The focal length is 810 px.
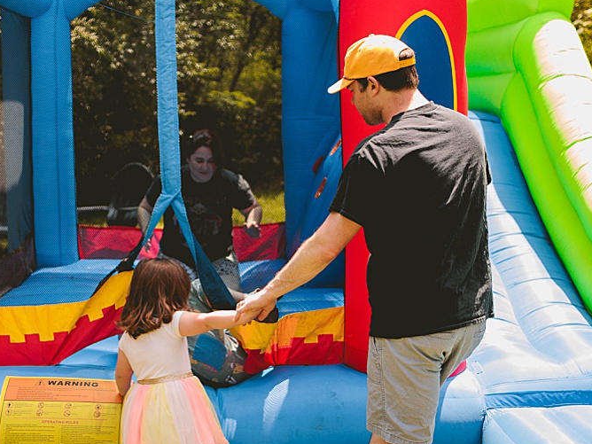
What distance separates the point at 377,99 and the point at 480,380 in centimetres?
138

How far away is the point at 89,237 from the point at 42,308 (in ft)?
6.57

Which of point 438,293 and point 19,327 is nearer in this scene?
point 438,293

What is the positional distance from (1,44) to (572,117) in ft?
9.77

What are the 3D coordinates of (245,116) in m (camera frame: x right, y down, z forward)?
(-0.81, -1.67, 12.84)

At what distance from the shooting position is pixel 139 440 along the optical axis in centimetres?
276

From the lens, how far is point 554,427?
303cm

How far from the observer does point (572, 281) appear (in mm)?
4107

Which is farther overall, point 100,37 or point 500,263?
point 100,37

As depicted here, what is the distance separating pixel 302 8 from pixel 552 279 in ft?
7.14

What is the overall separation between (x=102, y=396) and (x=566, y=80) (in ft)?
9.59

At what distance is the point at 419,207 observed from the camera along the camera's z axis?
241 cm

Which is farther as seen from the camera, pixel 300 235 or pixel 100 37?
pixel 100 37

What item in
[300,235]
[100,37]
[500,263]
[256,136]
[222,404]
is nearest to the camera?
[222,404]

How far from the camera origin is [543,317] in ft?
12.6

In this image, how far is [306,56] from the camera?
200 inches

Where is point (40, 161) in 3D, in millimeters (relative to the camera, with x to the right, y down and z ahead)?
(-1580, -372, 4866)

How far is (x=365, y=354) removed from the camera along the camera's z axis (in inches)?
130

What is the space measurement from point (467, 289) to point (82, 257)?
333cm

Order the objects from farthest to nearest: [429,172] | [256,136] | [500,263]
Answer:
[256,136] → [500,263] → [429,172]

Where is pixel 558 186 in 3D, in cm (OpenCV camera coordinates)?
(134, -19, 441)

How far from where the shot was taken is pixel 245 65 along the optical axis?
1348 centimetres

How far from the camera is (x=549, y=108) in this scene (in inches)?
174
